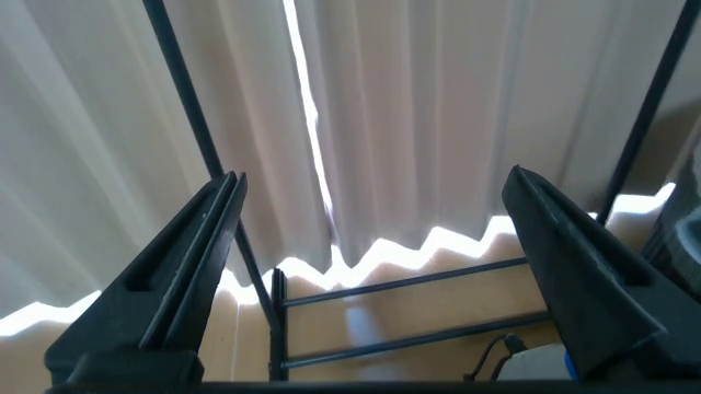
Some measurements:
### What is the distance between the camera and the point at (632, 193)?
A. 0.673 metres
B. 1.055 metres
B.

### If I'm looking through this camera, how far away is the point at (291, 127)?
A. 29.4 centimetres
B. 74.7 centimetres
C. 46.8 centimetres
B.

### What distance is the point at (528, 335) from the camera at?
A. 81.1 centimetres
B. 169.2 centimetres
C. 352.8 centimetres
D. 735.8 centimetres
A.

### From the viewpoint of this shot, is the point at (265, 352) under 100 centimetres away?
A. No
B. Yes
B.

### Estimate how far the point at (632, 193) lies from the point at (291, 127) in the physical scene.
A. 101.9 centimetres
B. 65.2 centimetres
A.

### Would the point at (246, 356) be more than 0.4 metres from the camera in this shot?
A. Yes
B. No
A.

